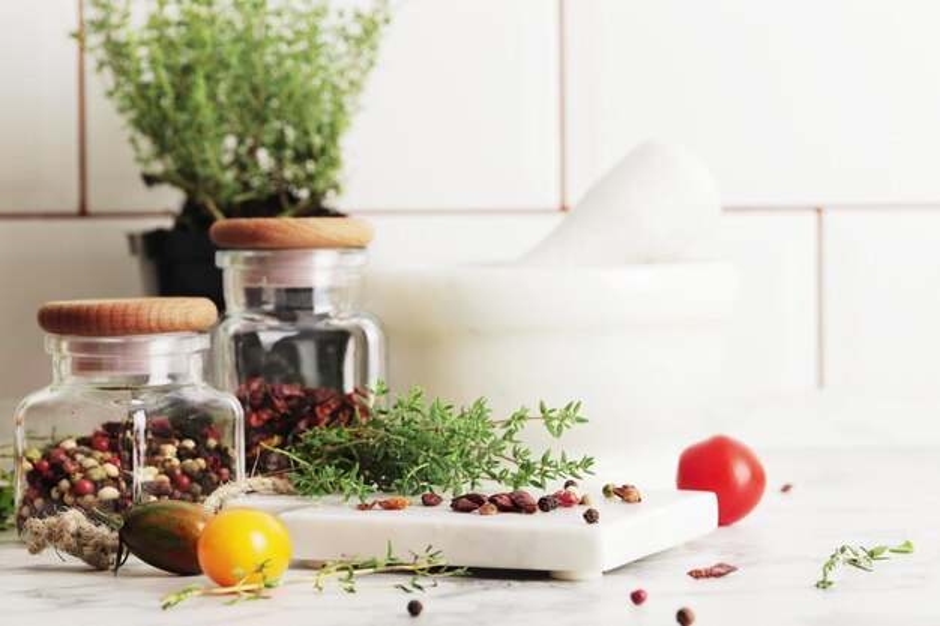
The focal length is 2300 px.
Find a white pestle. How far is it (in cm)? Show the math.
Location: (635, 213)
Endpoints: (520, 263), (711, 177)
Size in pixels = √((711 - 520)² + (263 - 177)²) = 209 px
Real size ≈ 9.2 cm
Depth = focal length × real size / size in pixels = 2300 × 9.2 / 209 = 101.2 cm
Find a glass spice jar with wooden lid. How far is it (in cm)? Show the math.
Location: (295, 328)
Endpoints: (283, 469), (295, 219)
Size in pixels = √((295 - 283)² + (469 - 219)²) = 250 px
Real size ≈ 10.5 cm
Depth = focal length × real size / size in pixels = 2300 × 10.5 / 250 = 96.6 cm
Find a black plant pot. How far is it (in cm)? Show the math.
Location: (179, 264)
Endpoints: (129, 237), (221, 287)
Size in pixels = √((221 - 129)² + (287 - 237)²) = 105 px
Real size ≈ 4.7 cm
Depth = focal length × real size / size in pixels = 2300 × 4.7 / 105 = 103.0 cm
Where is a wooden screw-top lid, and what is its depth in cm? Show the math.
Location: (126, 316)
Endpoints: (39, 319), (216, 314)
Size in pixels = √((216 - 39)² + (319 - 314)²) = 177 px
Real size ≈ 6.6 cm
Depth = focal length × real size / size in pixels = 2300 × 6.6 / 177 = 85.8 cm
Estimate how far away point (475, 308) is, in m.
0.954
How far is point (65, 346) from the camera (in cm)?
86.9
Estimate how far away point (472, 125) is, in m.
1.174
